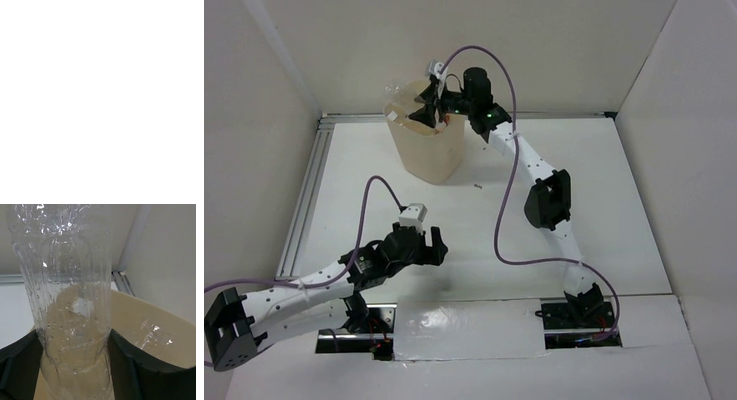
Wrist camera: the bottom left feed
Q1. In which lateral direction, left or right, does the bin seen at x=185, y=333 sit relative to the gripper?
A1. right

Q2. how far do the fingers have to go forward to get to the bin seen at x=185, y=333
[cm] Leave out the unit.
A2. 3.1

